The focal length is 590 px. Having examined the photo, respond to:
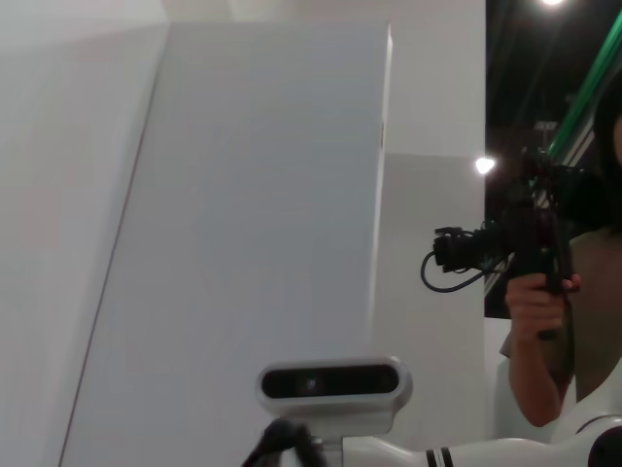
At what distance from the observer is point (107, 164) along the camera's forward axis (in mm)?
865

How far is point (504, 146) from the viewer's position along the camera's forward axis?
3.955m

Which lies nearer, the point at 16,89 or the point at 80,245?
the point at 16,89

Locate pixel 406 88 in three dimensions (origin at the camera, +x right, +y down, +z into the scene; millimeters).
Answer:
(349, -507, 2029)

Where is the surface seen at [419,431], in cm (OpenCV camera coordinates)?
(30.7, 52.2, 159.4)

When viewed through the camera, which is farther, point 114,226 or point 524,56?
point 524,56

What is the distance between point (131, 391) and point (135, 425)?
45 mm

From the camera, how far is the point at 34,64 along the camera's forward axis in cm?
68.2

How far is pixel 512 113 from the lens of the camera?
382.8 cm

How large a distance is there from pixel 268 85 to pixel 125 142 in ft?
0.803

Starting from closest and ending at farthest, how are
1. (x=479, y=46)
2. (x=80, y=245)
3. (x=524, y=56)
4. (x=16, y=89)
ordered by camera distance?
(x=16, y=89) < (x=80, y=245) < (x=479, y=46) < (x=524, y=56)

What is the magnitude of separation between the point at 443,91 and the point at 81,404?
5.227 feet

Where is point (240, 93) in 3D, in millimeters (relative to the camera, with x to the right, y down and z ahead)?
(-104, -233, 969)

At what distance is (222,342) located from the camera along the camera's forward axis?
81.2 cm

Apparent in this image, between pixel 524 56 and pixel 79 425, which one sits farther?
pixel 524 56

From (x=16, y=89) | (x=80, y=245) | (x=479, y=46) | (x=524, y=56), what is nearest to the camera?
(x=16, y=89)

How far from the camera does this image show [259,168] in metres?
0.910

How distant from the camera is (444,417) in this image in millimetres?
1600

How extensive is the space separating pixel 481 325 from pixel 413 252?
288 mm

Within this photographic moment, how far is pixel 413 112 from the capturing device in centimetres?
198.9

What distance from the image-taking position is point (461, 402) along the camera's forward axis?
1.613 m

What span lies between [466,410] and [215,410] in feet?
3.355

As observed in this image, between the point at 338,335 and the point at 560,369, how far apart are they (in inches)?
14.65
